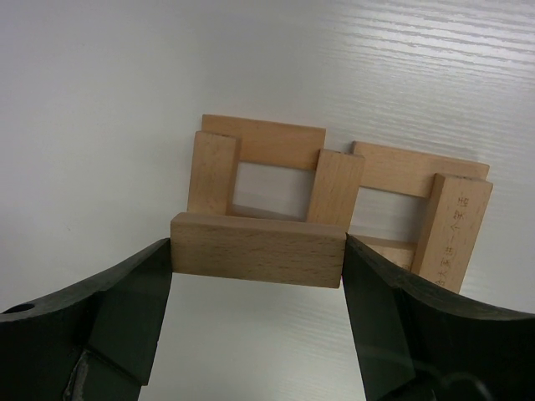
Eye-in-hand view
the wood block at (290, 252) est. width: 3 cm.
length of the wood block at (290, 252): 7 cm.
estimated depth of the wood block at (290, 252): 14 cm.
